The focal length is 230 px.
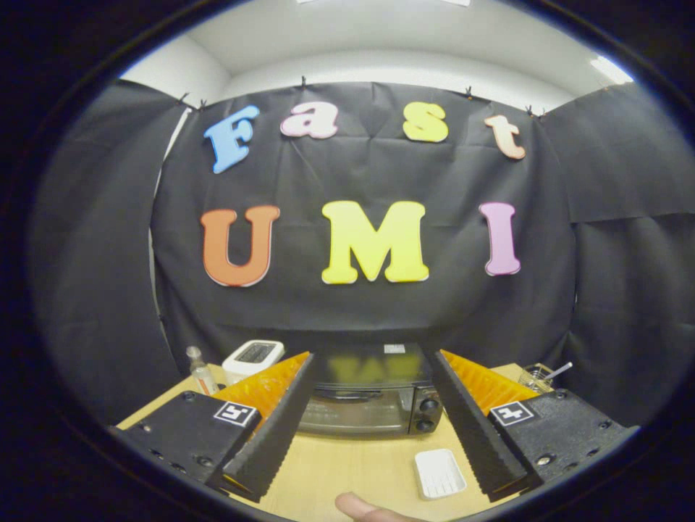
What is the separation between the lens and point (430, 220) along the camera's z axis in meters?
0.74

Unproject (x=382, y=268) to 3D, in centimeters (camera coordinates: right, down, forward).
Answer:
(11.1, 2.8, 73.3)

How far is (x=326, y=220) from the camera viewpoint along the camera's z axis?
75.4 cm

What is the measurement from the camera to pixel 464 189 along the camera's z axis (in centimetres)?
74.2

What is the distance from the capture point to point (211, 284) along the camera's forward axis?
728mm

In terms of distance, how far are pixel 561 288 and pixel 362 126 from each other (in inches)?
45.68

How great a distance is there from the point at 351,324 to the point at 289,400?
0.65 metres

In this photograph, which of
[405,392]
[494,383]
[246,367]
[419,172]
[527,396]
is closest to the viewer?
[527,396]

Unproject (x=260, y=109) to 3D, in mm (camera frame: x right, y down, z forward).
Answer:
(-432, -797, 789)

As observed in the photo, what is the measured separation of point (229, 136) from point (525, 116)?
1560 mm

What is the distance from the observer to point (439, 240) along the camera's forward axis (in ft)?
2.41

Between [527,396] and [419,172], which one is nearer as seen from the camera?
[527,396]

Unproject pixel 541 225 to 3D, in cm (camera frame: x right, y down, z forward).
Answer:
(79.3, -17.7, 70.7)

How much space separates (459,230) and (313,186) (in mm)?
534

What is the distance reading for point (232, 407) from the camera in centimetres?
6.7

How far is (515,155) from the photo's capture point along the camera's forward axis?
743 mm

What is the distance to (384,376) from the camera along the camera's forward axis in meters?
0.38

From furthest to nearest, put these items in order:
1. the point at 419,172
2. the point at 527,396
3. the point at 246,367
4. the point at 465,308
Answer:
the point at 419,172
the point at 465,308
the point at 246,367
the point at 527,396

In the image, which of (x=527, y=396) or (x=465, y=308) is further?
(x=465, y=308)

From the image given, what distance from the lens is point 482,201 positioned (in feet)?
2.40

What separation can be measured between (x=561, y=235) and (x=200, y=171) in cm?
160.2

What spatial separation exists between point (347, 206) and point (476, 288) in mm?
540

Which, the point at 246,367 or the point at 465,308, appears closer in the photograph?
the point at 246,367
